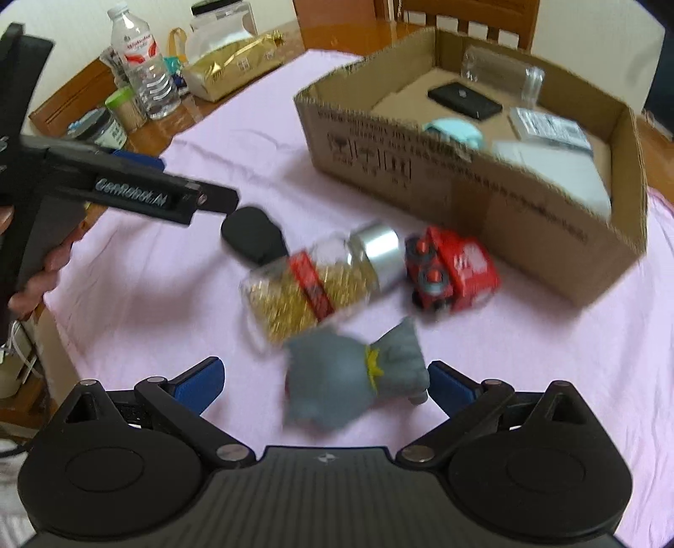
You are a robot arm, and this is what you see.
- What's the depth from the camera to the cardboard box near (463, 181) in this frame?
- 6.4 in
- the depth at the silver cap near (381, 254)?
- 6.7 in
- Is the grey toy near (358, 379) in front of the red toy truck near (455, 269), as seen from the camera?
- yes
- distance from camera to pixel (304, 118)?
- 8.2 in
